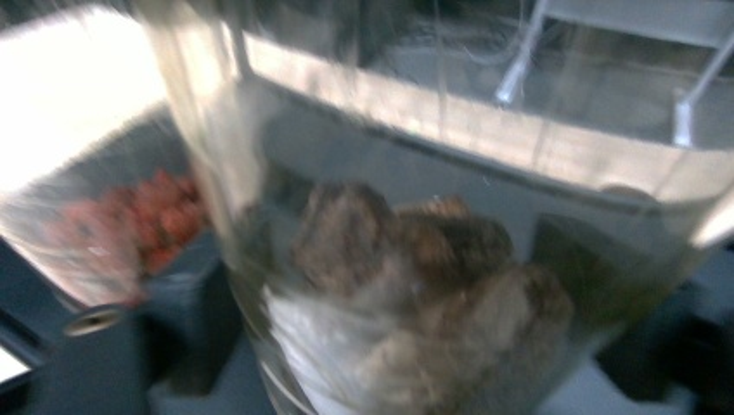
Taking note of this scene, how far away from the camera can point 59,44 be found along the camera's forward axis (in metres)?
0.318

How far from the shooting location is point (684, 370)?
0.061 metres

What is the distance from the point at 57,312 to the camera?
0.146m

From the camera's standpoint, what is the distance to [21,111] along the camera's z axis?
0.256 m

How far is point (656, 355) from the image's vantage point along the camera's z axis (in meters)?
0.067

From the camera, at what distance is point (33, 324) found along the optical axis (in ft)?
0.466
